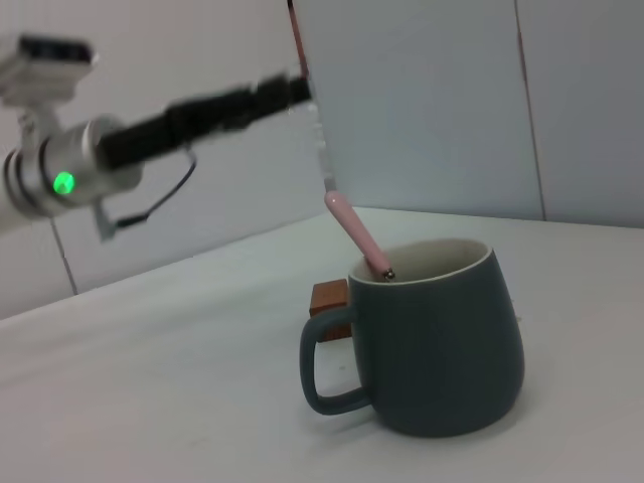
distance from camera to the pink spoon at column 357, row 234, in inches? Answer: 14in
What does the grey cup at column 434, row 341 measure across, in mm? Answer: 119mm
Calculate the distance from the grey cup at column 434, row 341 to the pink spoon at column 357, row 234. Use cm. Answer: 9cm
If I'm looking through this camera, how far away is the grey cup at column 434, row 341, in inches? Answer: 12in
